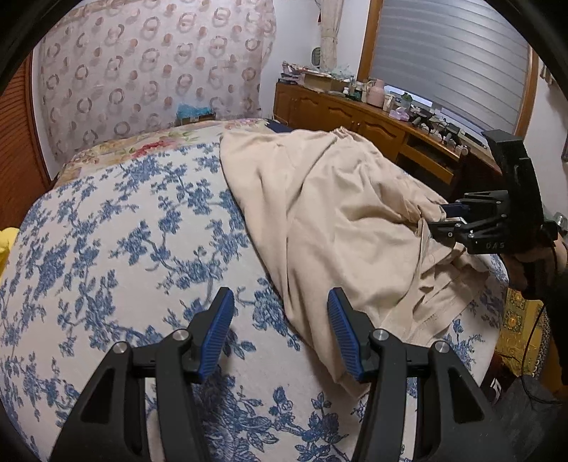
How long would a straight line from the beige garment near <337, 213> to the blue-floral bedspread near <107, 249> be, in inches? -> They're about 8.9in apart.
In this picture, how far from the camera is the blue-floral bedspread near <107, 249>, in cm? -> Approximately 15.8cm.
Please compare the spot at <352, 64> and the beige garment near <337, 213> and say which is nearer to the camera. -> Closer: the beige garment near <337, 213>
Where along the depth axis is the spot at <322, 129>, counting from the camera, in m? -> Roughly 1.652m from the viewpoint.
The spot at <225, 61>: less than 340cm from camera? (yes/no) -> Yes.
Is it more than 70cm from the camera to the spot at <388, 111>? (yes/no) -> Yes.
